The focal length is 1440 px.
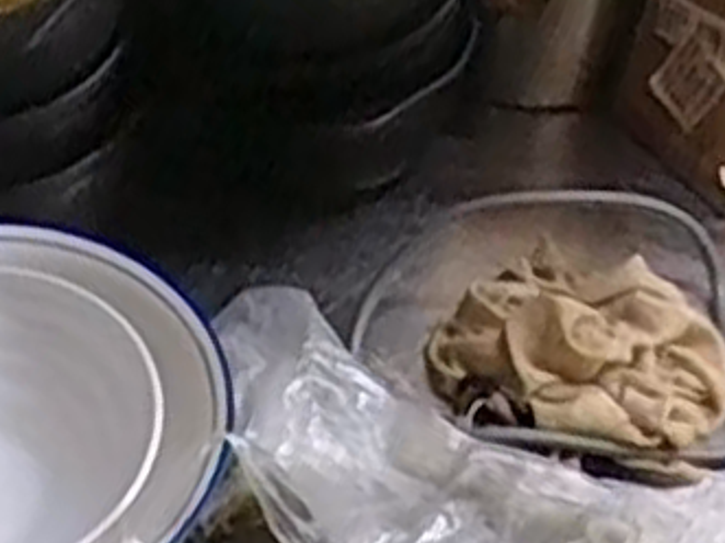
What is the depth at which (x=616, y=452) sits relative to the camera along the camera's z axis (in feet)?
2.275

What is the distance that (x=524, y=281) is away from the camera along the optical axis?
0.750 meters

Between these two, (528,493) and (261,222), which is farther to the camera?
(261,222)

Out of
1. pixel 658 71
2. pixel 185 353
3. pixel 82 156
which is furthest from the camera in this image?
pixel 658 71

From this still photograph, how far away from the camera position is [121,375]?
650 mm

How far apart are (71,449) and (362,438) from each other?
14.8 centimetres

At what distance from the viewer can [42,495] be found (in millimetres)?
635

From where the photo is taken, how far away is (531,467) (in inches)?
23.58

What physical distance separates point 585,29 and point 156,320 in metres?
0.324

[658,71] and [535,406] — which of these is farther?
[658,71]

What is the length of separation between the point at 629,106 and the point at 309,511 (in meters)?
0.392

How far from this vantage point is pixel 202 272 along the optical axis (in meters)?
0.783

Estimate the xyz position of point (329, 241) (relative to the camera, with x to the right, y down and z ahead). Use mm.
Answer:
(-18, -16, 793)

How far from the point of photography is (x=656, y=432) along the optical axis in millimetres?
700

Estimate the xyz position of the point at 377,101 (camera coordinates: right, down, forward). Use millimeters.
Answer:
(8, -90, 762)

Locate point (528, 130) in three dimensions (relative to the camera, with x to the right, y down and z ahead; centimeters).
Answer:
(10.0, -8.5, 87.0)

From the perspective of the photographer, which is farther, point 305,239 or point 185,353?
point 305,239

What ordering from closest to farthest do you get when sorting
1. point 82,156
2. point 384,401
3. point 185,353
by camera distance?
point 384,401 → point 185,353 → point 82,156

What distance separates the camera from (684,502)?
701mm

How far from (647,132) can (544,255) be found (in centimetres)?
12.7

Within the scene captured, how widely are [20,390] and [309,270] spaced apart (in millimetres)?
199

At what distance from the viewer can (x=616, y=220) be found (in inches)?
31.90

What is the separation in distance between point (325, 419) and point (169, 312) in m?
0.122
